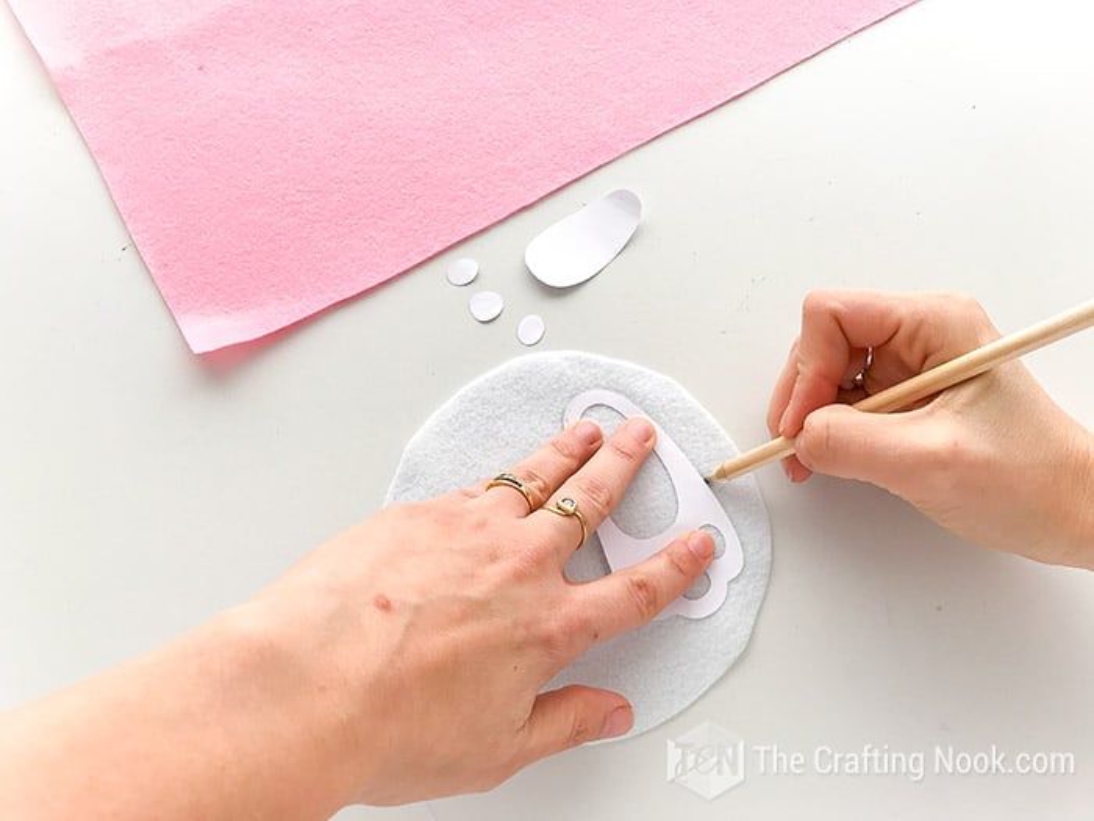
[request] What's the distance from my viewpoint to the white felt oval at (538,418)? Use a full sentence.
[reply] The range from the camera to the white felt oval at (538,418) is 0.511 meters.
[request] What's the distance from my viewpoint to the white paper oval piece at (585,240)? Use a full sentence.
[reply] The range from the camera to the white paper oval piece at (585,240) is 0.523 meters.
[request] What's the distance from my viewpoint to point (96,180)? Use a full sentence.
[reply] The range from the camera to point (96,180) is 0.531 meters.
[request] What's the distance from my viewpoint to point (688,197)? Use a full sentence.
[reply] The range from the camera to point (688,197) is 0.526 meters.
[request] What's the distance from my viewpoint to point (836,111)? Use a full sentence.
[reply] The range from the camera to point (836,111) is 0.530 meters.
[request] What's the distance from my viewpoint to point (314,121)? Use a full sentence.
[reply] The range from the camera to point (314,121) is 0.534 meters.
